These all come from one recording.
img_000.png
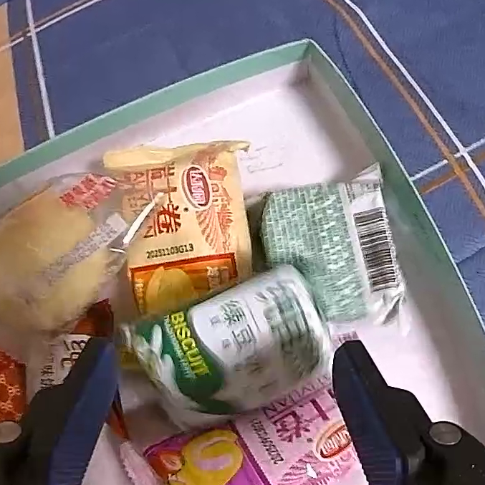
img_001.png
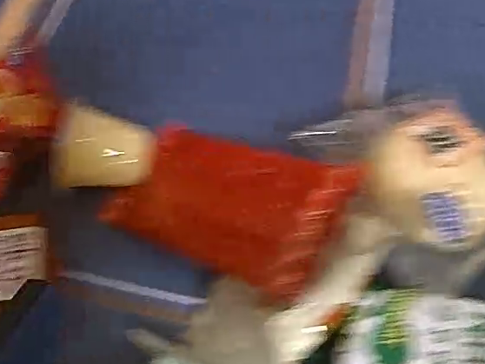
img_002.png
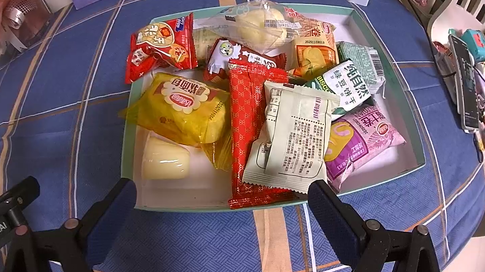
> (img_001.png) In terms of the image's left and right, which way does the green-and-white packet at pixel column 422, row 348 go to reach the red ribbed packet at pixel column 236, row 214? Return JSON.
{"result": "left"}
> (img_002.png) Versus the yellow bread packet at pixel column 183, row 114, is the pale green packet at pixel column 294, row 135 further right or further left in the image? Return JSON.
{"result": "right"}
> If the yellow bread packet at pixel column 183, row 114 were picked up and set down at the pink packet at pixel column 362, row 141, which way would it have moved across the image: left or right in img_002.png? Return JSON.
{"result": "right"}
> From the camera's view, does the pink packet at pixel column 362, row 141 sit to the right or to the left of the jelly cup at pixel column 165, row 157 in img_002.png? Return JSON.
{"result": "right"}
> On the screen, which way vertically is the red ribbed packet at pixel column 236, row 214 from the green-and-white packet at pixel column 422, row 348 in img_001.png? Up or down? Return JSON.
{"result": "up"}
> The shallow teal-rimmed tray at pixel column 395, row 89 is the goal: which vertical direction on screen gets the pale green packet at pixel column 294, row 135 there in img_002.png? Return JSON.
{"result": "up"}
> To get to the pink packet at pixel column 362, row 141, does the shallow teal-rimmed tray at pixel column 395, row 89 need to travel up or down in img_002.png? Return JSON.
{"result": "down"}
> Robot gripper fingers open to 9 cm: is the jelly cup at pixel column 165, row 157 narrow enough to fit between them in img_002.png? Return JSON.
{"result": true}
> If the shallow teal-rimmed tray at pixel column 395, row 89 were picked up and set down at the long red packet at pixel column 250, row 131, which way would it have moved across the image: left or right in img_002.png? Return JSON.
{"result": "left"}
